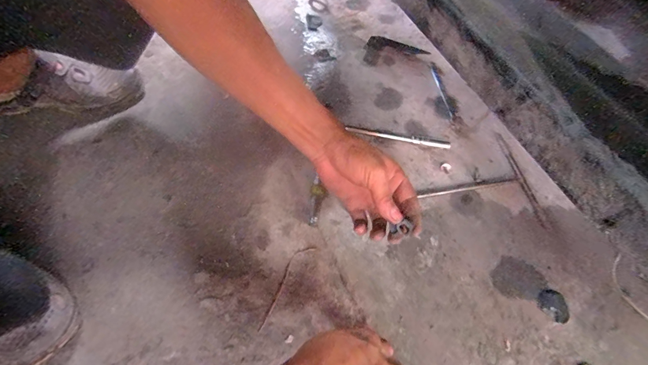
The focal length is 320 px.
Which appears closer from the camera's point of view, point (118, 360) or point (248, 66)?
point (248, 66)

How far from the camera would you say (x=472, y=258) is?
0.458 metres

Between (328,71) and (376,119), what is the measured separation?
142 mm

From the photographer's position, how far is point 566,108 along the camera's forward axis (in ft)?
0.546

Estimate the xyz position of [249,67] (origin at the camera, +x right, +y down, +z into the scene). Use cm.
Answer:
(-7.7, -11.9, 33.3)

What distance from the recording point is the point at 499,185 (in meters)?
0.516

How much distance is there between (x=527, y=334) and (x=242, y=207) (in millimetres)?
424

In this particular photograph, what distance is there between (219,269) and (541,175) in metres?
0.513

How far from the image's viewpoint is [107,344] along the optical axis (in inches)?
15.97

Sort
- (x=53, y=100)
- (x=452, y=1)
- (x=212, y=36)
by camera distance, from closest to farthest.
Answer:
(x=452, y=1) → (x=212, y=36) → (x=53, y=100)

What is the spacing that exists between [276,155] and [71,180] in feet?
1.082

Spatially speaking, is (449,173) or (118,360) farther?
(449,173)

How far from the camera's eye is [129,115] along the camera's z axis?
1.878ft

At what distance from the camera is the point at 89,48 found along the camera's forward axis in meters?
0.485

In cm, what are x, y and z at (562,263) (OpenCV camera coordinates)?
(34.0, 11.5, 46.1)

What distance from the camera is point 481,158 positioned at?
53.4 cm

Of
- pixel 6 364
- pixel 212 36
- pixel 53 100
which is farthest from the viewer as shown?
pixel 53 100

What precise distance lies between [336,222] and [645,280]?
16.84 inches

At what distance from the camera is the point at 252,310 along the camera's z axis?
421 mm

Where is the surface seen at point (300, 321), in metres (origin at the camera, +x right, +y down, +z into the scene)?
(-0.031, 0.180, 0.417)

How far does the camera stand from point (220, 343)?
15.79 inches

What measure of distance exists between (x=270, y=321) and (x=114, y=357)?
0.194m

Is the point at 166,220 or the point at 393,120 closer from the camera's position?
the point at 166,220
